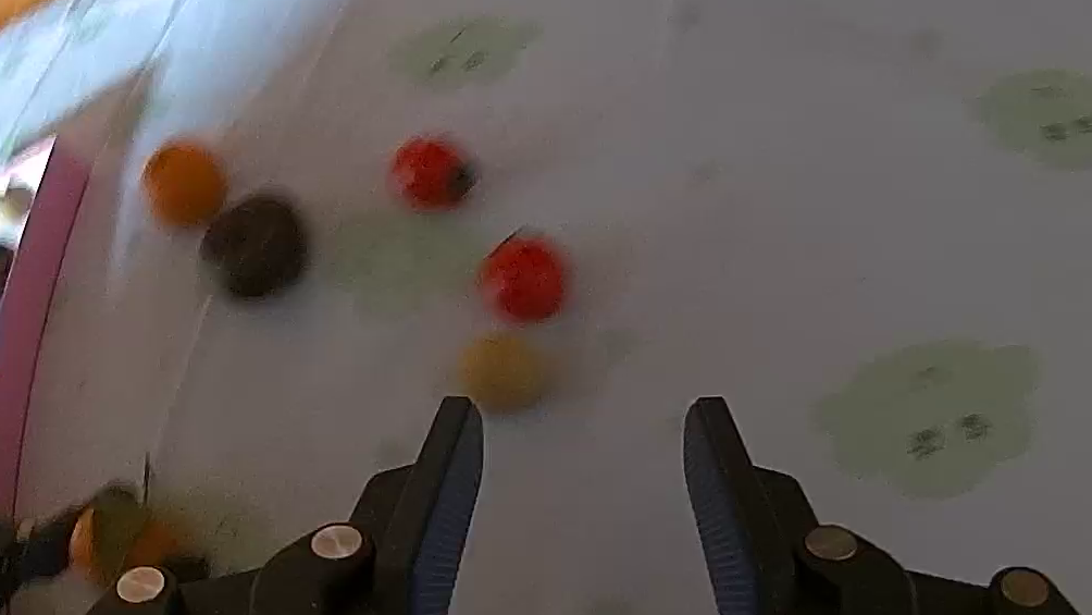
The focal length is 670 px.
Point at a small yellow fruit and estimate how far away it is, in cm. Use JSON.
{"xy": [501, 372], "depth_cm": 18.0}
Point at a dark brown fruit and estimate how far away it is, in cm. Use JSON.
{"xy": [255, 245], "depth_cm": 21.9}
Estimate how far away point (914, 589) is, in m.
0.07
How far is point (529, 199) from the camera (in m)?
0.23
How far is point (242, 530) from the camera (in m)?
0.19
